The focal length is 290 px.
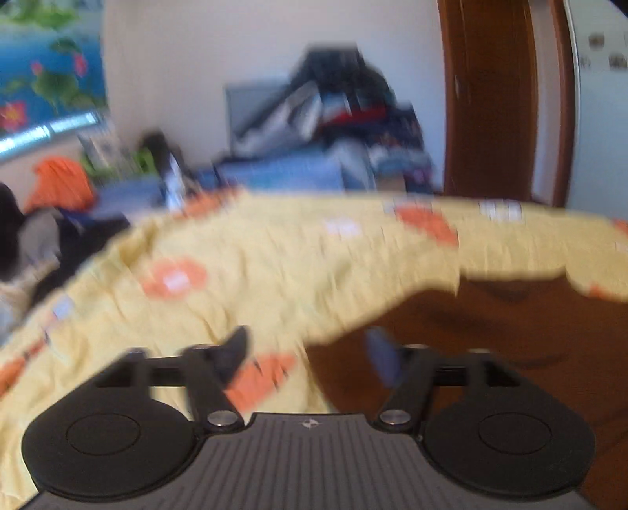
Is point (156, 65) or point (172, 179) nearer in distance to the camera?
point (172, 179)

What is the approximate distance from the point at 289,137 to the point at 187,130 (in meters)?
1.239

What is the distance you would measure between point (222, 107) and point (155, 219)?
2.020 meters

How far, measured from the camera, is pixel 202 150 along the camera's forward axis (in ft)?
7.499

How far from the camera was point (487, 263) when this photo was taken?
34.4 cm

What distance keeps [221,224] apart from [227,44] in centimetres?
216.4

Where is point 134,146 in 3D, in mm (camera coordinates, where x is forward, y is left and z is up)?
(2083, 1548, 988)

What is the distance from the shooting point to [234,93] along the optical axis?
2.010m

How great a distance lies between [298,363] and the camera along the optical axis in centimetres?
23.3

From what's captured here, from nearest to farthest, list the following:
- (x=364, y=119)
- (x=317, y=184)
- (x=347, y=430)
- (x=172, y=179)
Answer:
(x=347, y=430) → (x=172, y=179) → (x=317, y=184) → (x=364, y=119)

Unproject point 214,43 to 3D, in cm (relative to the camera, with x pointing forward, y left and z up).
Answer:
(179.7, 78.2, 175.0)

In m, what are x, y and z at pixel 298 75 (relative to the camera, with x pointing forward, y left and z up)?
(1.609, 0.081, 1.178)

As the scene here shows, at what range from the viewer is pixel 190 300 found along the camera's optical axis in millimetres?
315

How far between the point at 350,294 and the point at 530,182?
2467 millimetres

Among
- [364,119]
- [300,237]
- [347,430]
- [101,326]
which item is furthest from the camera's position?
[364,119]

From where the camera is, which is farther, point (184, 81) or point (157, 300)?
point (184, 81)

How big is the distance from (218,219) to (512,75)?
7.909 feet

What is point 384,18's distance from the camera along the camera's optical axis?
155.8 cm

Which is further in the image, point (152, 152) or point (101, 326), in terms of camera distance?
point (152, 152)

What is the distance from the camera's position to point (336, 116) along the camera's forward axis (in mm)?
1567

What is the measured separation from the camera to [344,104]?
5.053 feet

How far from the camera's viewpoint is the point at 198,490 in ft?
0.118

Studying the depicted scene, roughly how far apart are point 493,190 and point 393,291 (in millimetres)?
2235
